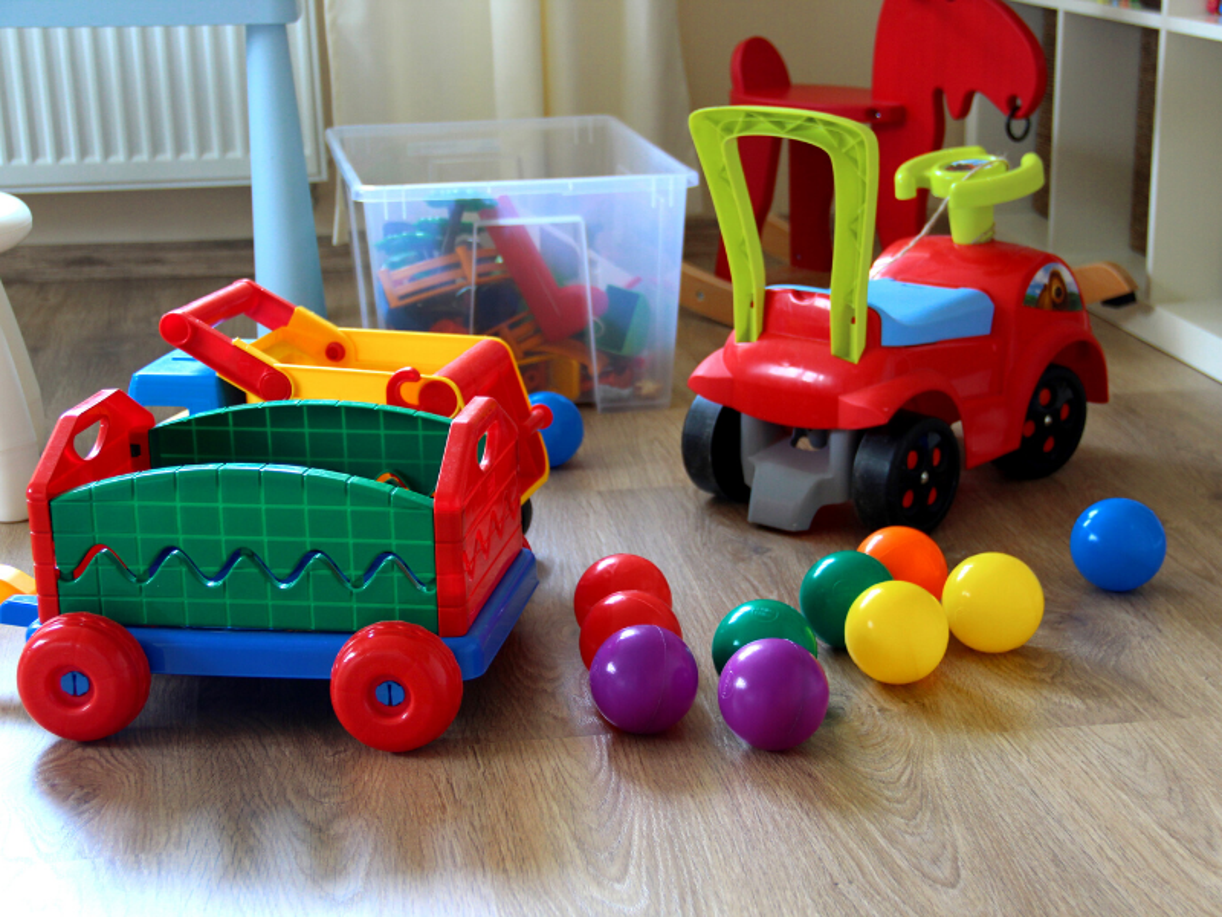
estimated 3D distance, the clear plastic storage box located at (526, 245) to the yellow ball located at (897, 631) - 72 cm
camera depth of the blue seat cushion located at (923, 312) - 159 cm
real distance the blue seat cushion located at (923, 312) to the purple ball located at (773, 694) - 47 cm
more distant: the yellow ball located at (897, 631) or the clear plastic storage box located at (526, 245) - the clear plastic storage box
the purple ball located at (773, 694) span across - 7 cm
